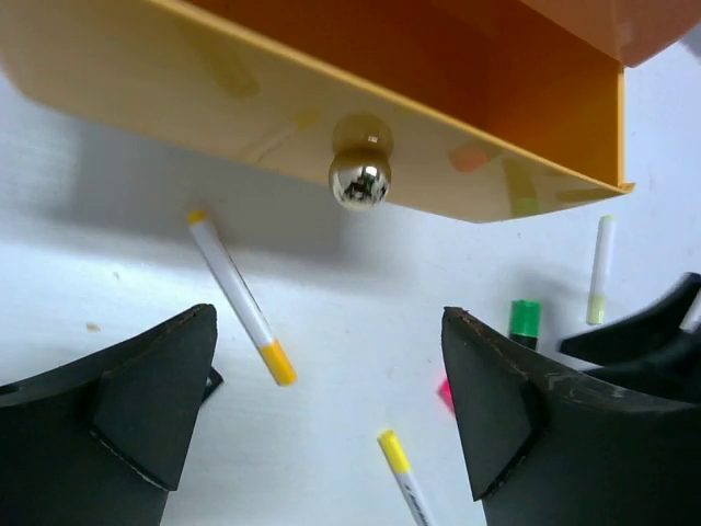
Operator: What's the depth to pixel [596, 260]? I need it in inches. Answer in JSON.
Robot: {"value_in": 18.3}
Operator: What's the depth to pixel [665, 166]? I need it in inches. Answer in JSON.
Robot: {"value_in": 22.0}
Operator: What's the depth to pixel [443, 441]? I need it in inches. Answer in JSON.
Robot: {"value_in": 13.6}
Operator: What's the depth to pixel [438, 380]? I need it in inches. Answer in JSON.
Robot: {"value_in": 13.6}
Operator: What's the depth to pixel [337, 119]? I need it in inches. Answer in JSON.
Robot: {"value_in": 5.2}
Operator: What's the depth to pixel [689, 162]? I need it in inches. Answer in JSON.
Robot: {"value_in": 23.5}
